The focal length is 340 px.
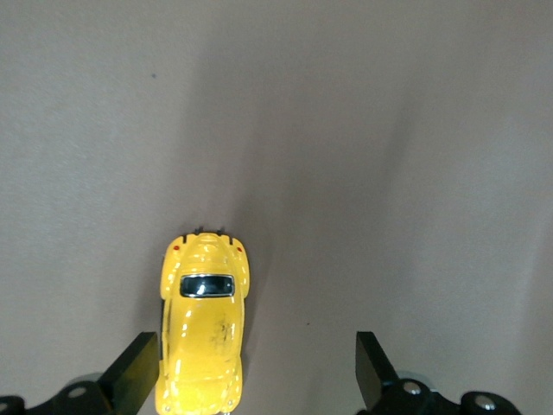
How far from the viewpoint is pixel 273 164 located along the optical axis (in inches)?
7.54

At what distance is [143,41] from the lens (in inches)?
6.47

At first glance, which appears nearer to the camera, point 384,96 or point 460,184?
point 384,96

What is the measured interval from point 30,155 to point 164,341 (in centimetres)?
11.2

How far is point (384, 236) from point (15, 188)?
20.6 centimetres

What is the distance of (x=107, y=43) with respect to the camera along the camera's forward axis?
16.1cm

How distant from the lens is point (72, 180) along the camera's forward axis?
16.7 centimetres

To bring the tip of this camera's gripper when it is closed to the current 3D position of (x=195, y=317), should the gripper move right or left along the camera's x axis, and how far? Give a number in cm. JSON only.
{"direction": "left", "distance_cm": 3.0}

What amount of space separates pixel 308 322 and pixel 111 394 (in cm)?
12.8

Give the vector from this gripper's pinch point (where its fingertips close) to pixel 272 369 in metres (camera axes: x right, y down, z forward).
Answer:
(0.006, 0.039, 0.049)

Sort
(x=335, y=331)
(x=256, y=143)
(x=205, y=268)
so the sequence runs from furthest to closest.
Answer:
(x=335, y=331) > (x=256, y=143) > (x=205, y=268)

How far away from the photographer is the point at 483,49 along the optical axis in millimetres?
214

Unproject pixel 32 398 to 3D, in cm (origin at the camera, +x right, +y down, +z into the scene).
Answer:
(-13.3, 10.0, 17.9)

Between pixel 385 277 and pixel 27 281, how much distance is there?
207 millimetres

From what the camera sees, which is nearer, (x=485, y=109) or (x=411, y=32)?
(x=411, y=32)

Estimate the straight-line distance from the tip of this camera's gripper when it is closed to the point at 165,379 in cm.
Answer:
5.1

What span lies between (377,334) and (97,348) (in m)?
0.175

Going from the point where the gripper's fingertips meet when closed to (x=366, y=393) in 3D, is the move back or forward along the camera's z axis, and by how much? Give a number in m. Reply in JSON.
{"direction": "back", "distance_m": 0.033}

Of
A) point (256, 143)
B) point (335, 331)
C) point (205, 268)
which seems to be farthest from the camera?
point (335, 331)

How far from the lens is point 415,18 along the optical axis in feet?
0.651

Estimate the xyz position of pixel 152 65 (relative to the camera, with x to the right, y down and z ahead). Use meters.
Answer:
(-0.064, -0.073, 0.167)

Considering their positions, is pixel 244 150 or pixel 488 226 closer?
pixel 244 150

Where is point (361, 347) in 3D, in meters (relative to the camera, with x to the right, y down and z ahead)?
(0.034, 0.056, 0.138)

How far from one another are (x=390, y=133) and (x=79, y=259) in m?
0.192

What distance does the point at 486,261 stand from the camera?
9.59 inches

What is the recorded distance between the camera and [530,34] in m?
0.221

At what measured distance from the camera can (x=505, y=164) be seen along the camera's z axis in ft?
0.765
